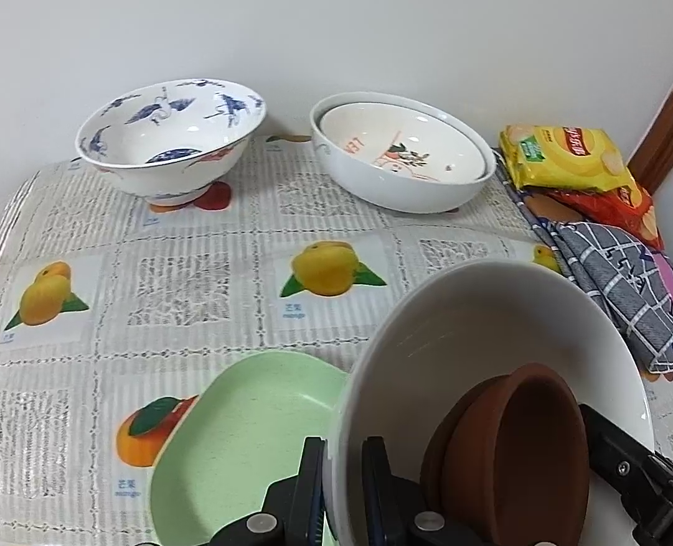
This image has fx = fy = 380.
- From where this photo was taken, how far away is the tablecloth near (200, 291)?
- 29 cm.
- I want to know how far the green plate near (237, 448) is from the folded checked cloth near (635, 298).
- 38 cm.
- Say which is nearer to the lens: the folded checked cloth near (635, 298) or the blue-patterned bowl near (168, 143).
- The folded checked cloth.
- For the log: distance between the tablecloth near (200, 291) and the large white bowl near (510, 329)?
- 23 cm.
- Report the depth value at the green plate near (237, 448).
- 20 cm.
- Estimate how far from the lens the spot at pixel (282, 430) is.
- 21 cm.
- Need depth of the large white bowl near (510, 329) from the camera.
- 13 cm.
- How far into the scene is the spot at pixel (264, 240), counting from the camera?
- 33 cm.
